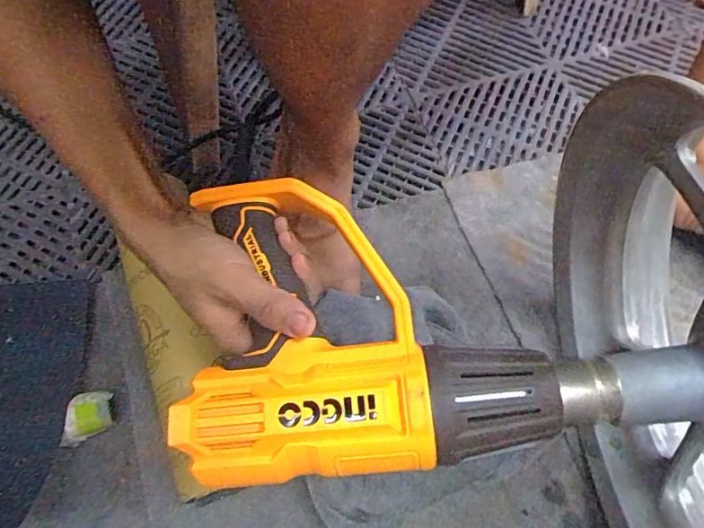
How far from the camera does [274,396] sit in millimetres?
292

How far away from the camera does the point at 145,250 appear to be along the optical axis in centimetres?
32.8

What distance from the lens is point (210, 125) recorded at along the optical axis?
512mm

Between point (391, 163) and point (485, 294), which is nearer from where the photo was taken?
point (485, 294)

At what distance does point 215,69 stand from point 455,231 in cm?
28.5

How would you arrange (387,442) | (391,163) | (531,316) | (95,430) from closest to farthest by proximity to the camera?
(387,442) < (95,430) < (531,316) < (391,163)

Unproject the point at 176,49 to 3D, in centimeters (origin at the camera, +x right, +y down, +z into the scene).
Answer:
(-15.3, -18.7, 44.8)

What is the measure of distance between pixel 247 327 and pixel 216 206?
0.291 ft

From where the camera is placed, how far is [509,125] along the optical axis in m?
0.61

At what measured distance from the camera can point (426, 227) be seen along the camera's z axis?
0.54 metres

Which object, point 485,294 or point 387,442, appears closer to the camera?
point 387,442

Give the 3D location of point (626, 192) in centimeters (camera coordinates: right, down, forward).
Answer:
(21.1, -5.5, 39.8)

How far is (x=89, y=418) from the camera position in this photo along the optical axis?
0.42 m

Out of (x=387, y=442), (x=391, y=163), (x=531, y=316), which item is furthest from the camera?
(x=391, y=163)

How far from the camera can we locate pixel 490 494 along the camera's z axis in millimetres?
441

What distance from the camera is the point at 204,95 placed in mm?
489

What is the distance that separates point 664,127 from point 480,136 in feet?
0.99

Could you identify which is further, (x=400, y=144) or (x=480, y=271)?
(x=400, y=144)

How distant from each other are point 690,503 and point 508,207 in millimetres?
309

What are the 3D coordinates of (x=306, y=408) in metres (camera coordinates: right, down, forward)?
(-0.025, 0.080, 0.286)

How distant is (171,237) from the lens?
323 millimetres

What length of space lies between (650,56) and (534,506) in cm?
58.0

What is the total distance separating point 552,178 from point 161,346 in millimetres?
445
